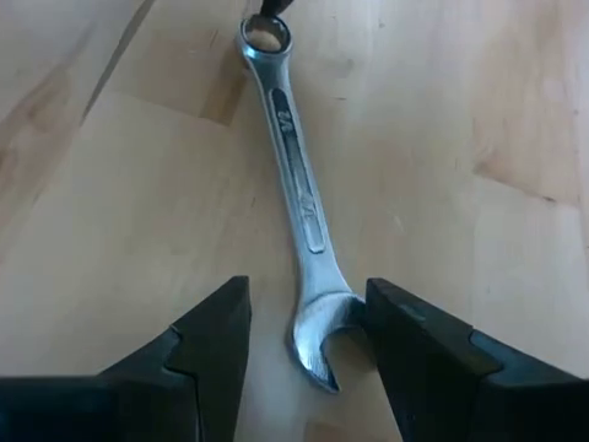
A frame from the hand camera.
Can you see the silver wrench?
Yep

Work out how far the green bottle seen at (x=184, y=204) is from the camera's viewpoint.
I can't spot any green bottle.

